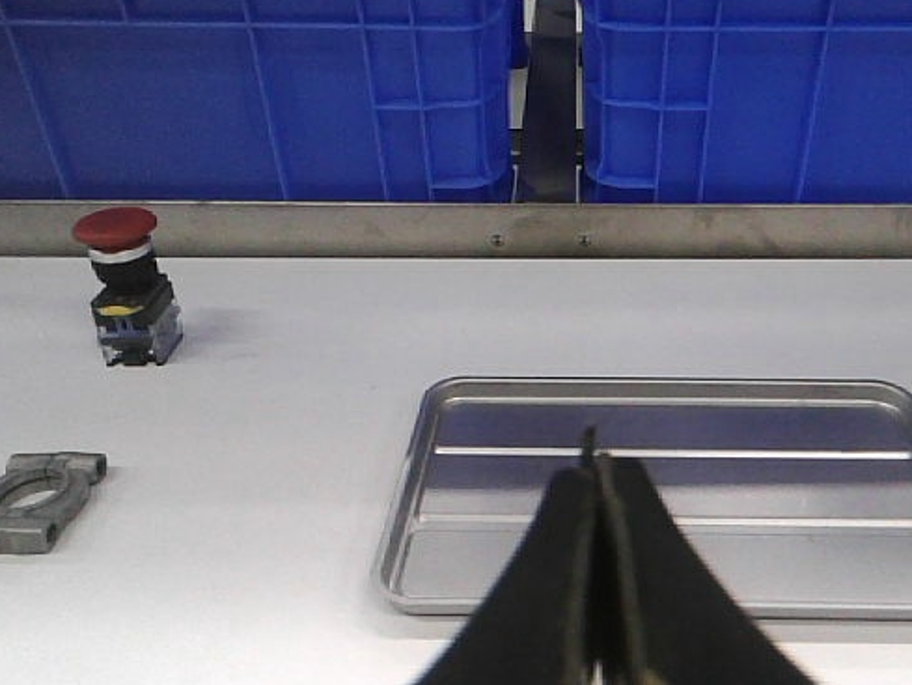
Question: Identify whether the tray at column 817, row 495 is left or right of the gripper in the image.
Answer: My answer: right.

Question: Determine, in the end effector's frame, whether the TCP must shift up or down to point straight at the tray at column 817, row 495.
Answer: Shift down.

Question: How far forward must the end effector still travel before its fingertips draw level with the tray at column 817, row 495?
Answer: That'd be 0.230 m.

